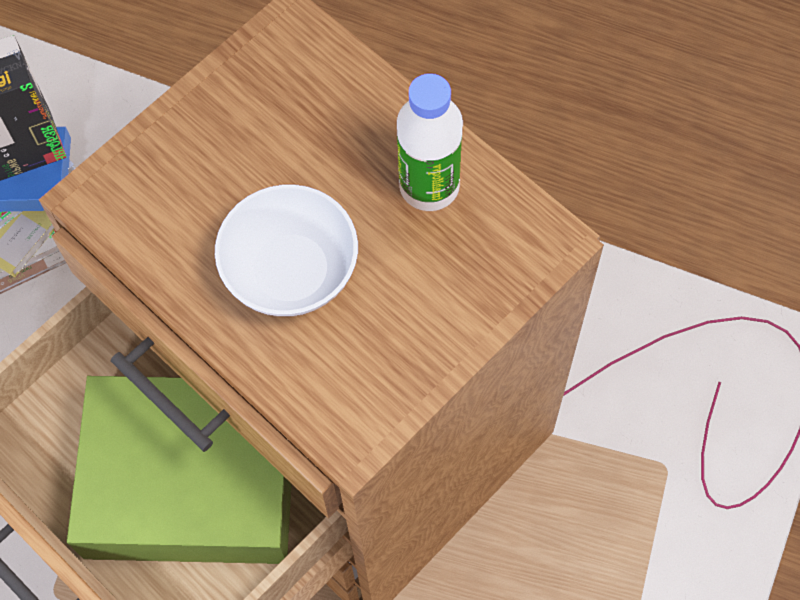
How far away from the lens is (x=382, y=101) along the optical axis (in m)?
1.19

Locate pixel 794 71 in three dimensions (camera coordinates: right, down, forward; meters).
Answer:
(0.715, -0.414, 2.577)

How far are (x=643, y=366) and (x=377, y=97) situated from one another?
570 mm

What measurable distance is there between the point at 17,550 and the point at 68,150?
0.46 m

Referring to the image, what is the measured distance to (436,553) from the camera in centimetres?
152.6

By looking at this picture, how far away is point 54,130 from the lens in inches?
62.57

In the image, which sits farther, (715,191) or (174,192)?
(715,191)

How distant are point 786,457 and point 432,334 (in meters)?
0.62

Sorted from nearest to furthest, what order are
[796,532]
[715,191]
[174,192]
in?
[174,192] < [796,532] < [715,191]

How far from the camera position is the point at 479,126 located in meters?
2.54

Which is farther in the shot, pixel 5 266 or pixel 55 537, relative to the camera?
pixel 5 266

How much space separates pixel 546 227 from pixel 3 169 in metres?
0.74

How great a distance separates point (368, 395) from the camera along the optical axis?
1.08 m

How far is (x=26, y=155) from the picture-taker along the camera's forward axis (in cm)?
160.0

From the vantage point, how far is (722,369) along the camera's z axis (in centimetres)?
160.7

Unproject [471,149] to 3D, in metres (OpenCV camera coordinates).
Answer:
(0.059, -0.123, 1.167)

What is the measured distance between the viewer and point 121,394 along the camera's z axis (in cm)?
121.9

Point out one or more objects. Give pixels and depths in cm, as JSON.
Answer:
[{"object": "box", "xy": [171, 483], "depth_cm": 118.7}]
